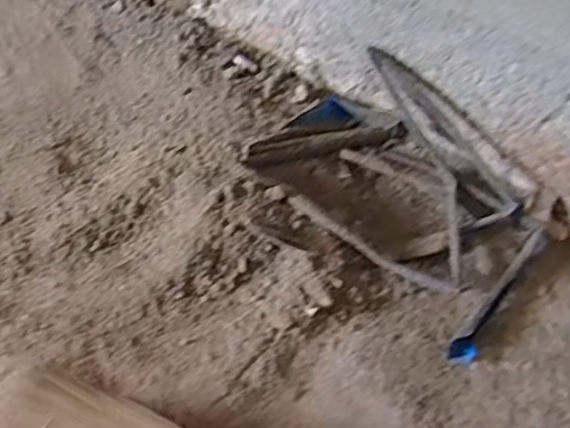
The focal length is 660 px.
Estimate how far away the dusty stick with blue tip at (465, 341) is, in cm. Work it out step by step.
Edges: (544, 234), (451, 361)
Actual size ≈ 17.4 cm
Size in the image = √((544 − 451)² + (361 − 234)²) = 157 px
Depth = focal length × actual size / size in the image = 660 × 17.4 / 157 = 73.1 cm
